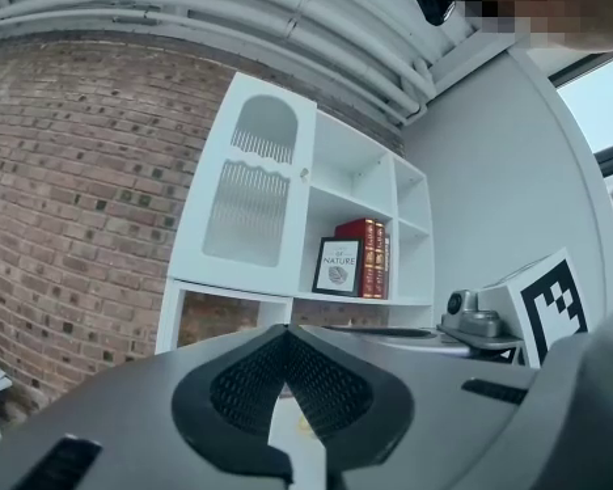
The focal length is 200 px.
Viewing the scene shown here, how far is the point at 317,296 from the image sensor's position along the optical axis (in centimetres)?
53.2

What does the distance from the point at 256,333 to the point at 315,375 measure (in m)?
0.037

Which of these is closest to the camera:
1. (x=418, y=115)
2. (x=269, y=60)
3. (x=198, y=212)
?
(x=198, y=212)

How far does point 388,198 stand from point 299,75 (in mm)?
1026

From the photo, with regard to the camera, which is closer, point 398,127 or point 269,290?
point 269,290

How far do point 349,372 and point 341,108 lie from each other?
58.37 inches

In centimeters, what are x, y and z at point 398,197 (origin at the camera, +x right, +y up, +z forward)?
(51.5, 25.6, 103.8)

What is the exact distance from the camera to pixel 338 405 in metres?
0.071

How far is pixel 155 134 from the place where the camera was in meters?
0.602

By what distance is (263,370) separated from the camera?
88mm

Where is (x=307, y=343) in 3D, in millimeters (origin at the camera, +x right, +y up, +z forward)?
(1, -49, 93)

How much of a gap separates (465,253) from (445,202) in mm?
350

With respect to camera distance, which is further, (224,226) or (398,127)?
(398,127)

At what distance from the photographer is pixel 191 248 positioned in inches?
14.98

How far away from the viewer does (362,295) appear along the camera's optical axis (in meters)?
0.624

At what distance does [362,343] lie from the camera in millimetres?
94

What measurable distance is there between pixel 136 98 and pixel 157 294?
0.872 metres

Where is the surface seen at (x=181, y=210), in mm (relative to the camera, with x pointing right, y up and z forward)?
(-466, 125, 643)

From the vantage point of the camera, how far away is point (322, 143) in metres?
0.781

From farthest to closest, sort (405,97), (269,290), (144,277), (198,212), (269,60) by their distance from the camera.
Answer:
(405,97)
(269,60)
(144,277)
(269,290)
(198,212)

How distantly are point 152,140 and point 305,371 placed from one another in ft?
3.069

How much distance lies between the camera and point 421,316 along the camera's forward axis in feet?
2.813

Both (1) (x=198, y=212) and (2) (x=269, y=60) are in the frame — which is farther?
(2) (x=269, y=60)
